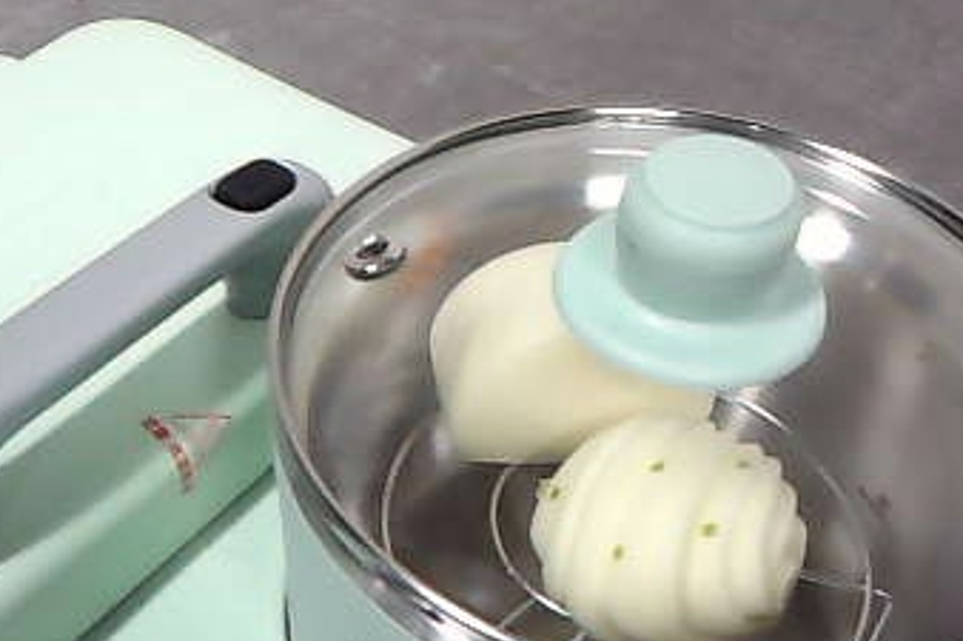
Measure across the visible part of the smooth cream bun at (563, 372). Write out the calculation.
Physical span ≈ 4.7 cm
Edges: (527, 249), (583, 441)
Apparent span = √((583 − 527)² + (441 − 249)²) = 200 px
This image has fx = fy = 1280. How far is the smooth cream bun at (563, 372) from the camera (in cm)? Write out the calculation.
Depth = focal length × physical span / apparent span = 1280 × 4.7 / 200 = 30.1 cm
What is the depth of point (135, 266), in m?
0.295
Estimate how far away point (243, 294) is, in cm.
32.3
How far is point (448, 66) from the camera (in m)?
0.586
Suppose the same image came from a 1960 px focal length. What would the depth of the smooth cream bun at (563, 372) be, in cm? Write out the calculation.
Depth = focal length × physical span / apparent span = 1960 × 4.7 / 200 = 46.1 cm
